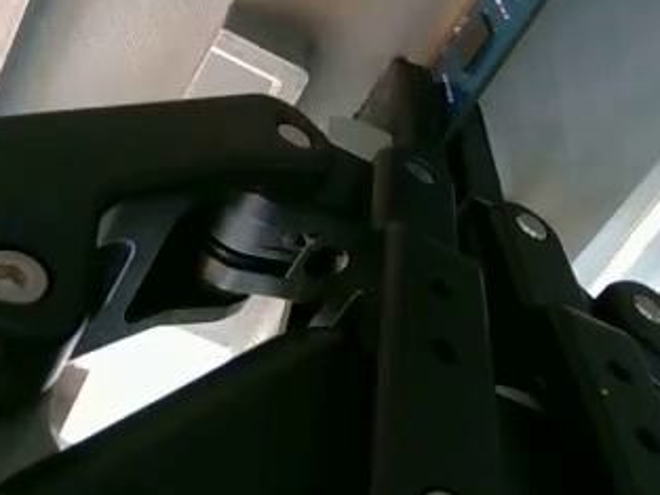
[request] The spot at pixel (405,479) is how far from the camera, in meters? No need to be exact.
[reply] 0.07 meters
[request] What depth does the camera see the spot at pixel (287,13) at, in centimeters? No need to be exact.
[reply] 15 centimeters
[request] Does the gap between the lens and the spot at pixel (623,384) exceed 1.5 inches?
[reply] yes
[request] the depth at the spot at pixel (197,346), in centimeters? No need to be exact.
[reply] 20 centimeters
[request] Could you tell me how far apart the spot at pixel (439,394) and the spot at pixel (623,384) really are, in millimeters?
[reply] 25 millimeters
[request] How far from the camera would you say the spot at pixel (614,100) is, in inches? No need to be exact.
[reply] 6 inches
